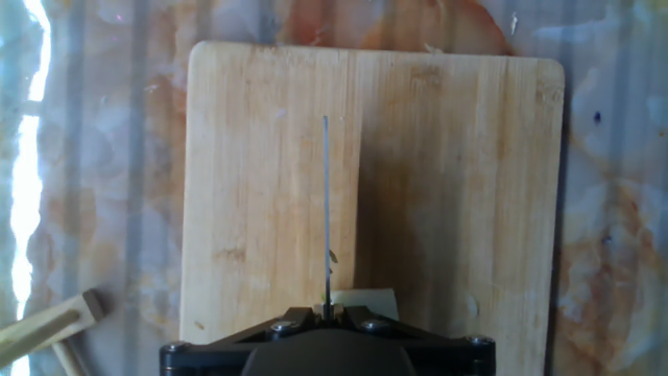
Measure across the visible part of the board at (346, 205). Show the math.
Actual size ≈ 23.4 cm
Opposite edges: (184, 195), (553, 219)
Size in pixels = √((553 - 184)² + (219 - 195)²) = 370 px
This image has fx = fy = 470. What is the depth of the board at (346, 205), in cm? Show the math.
Depth = focal length × actual size / size in pixels = 470 × 23.4 / 370 = 29.7 cm
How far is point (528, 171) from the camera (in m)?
0.30
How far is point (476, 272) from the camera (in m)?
0.30
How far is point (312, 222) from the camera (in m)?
0.30
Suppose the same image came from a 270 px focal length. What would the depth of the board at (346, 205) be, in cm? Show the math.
Depth = focal length × actual size / size in pixels = 270 × 23.4 / 370 = 17.1 cm
